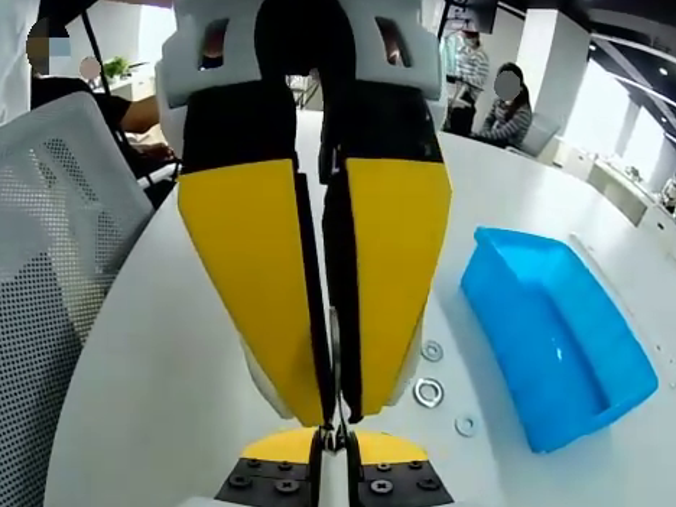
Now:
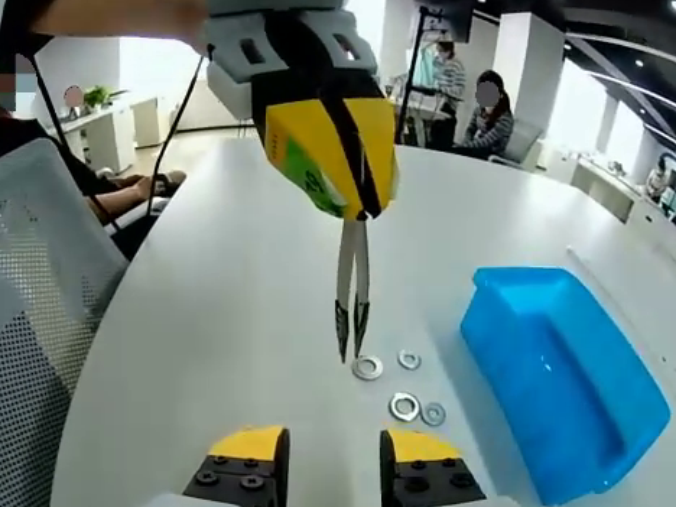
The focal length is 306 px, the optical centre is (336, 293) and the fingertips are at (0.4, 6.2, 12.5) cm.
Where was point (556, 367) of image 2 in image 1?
[550, 329]
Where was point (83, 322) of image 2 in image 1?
[96, 279]
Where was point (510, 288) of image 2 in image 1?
[509, 249]
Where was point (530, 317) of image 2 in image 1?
[529, 283]
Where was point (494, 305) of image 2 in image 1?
[493, 262]
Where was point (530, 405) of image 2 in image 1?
[523, 357]
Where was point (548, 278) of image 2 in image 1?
[546, 246]
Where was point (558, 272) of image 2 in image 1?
[556, 243]
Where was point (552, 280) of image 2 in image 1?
[550, 249]
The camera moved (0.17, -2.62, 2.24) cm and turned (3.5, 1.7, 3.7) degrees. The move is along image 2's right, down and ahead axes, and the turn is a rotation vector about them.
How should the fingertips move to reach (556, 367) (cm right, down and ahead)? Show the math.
Match in image 1: (550, 329)
Lens distortion: too large to triangulate
Estimated depth ~ 19.7 cm
Right of the camera ~ 17.9 cm
Down from the camera ~ 6.1 cm
From the fingertips = (right, down, depth) - fingertips = (17.9, 6.1, 19.7) - (0.4, 6.2, 12.5) = (17.5, -0.1, 7.2) cm
Between the fingers? no
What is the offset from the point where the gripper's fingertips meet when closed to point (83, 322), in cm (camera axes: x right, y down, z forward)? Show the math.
Match in image 1: (96, 279)
Lens distortion: too large to triangulate
Estimated depth ~ 18.5 cm
Right of the camera ~ -20.6 cm
Down from the camera ~ 2.4 cm
From the fingertips = (right, down, depth) - fingertips = (-20.6, 2.4, 18.5) - (0.4, 6.2, 12.5) = (-21.0, -3.8, 6.0) cm
Between the fingers? no
